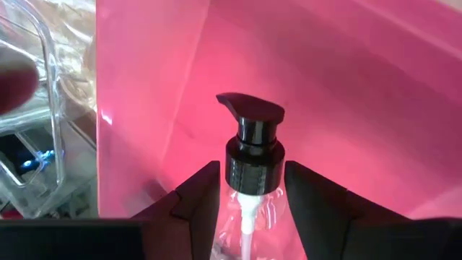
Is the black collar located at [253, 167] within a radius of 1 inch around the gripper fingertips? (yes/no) yes
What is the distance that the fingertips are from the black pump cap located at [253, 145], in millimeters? about 19 millimeters
